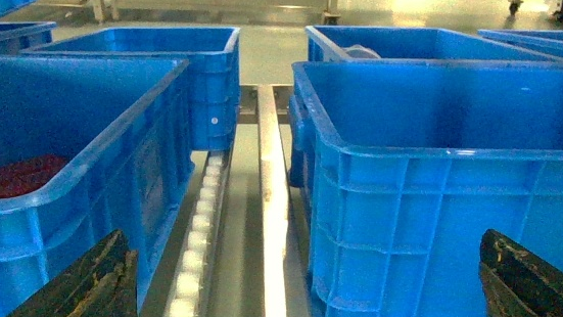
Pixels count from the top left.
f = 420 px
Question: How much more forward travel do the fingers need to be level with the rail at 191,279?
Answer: 21.5 centimeters.

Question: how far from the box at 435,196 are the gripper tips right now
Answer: 20.6 centimeters.

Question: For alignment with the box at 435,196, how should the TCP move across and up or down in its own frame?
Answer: 10.2 centimeters to the right; 9.6 centimeters down.

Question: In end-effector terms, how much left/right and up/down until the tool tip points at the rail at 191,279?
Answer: 8.8 centimeters to the left; 24.4 centimeters down.

